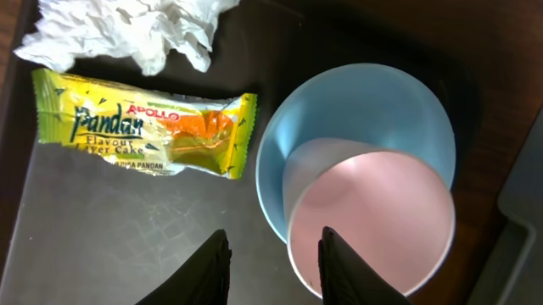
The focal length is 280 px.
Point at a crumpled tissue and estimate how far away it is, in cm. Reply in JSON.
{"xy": [128, 30], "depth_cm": 14.8}
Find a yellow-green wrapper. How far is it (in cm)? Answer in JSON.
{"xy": [145, 130], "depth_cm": 17.8}
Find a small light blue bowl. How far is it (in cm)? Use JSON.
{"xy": [356, 111], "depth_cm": 17.3}
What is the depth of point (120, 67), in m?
0.180
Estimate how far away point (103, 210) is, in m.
0.196
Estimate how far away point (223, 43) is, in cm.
18.6
